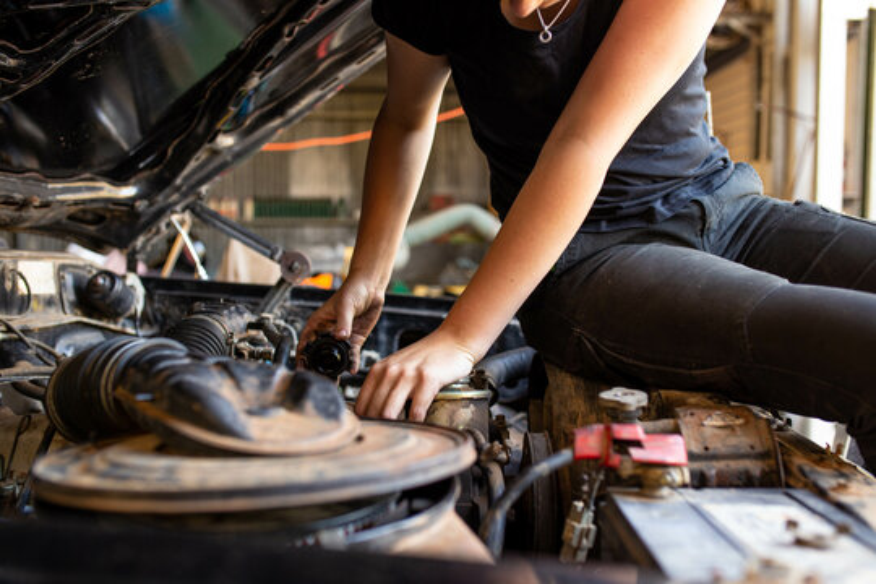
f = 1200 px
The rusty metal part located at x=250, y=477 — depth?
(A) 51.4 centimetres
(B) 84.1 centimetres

B

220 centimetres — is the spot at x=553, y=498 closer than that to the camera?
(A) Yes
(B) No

A

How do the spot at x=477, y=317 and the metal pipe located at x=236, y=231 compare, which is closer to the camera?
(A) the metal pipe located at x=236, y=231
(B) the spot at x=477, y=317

B

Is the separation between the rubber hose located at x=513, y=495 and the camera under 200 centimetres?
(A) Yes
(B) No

A

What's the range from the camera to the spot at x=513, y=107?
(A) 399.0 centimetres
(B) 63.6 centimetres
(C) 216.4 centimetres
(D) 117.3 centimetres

D

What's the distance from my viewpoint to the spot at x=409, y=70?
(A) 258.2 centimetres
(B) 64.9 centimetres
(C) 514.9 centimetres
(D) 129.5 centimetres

D

